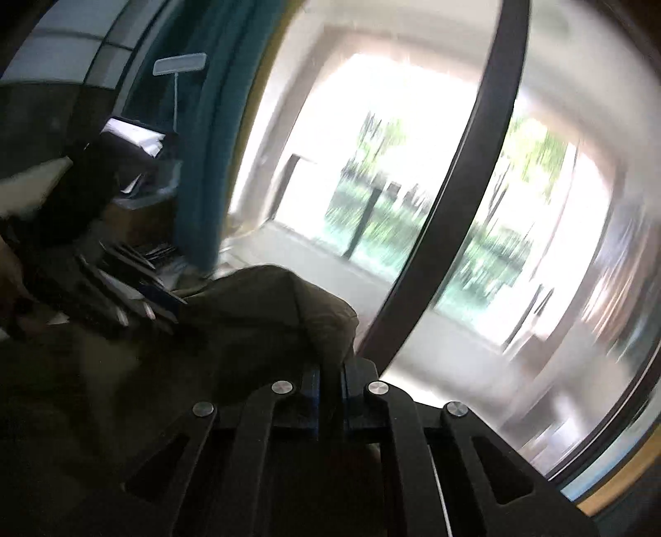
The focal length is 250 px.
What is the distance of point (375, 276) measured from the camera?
173.1 centimetres

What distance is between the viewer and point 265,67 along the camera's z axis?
32.3cm

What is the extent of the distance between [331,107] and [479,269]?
1611mm

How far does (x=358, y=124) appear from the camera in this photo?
1.63 m

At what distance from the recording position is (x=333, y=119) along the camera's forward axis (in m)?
1.67

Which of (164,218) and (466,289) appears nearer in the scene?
(164,218)

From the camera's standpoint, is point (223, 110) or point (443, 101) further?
point (443, 101)

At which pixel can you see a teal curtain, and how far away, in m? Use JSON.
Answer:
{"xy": [206, 156], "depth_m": 0.398}

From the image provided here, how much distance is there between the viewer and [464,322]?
1618 millimetres

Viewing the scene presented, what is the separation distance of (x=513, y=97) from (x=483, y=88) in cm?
5.9

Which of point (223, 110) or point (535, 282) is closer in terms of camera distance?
point (223, 110)

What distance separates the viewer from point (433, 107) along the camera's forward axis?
142.0cm

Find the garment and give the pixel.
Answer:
(264,313)

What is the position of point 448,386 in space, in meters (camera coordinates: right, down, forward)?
(0.898, 0.848, 1.631)

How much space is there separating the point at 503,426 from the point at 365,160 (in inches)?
90.99

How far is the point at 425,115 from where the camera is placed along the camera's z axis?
1461 millimetres

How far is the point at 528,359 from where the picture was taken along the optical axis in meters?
1.35

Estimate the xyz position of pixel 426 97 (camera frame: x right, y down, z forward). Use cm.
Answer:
(70.4, -127.7, 141.3)

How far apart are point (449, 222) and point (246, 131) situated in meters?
0.39
